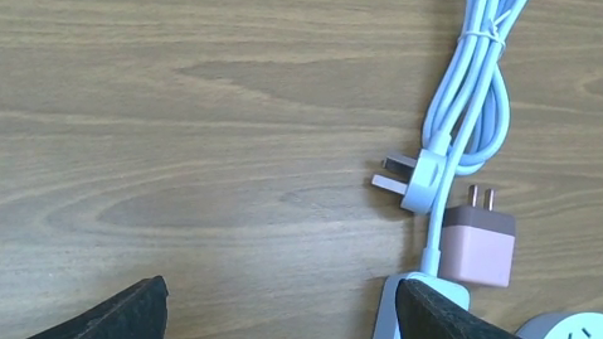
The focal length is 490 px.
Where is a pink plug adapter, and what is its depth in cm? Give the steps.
Position in the image: (477, 243)
Edge pixels: (442, 231), (514, 239)
Size in the image = sqrt((514 - 442)^2 + (239 - 231)^2) = 72 px
Real size ≈ 4.4 cm
Distance from the camera = focal length * real size / size in the image = 490 * 4.4 / 72 = 29.9 cm
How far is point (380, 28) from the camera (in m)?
0.311
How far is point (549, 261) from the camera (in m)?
0.339
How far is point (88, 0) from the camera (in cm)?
25.2
